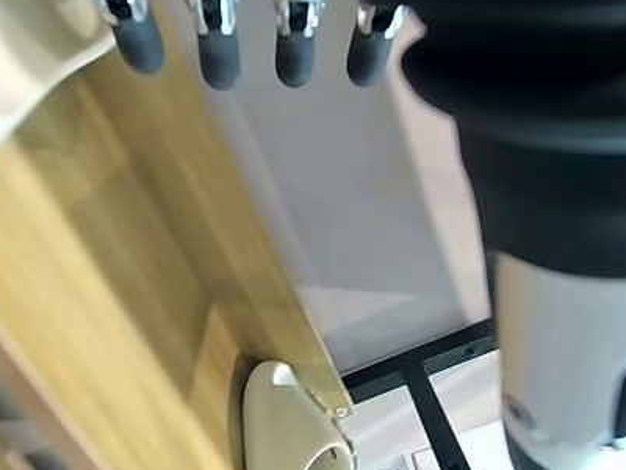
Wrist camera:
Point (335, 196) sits 0.592 meters from the camera.
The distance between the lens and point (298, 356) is 0.556 meters.
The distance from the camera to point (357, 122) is 0.552 meters.
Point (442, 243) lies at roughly 0.645 meters from the camera.
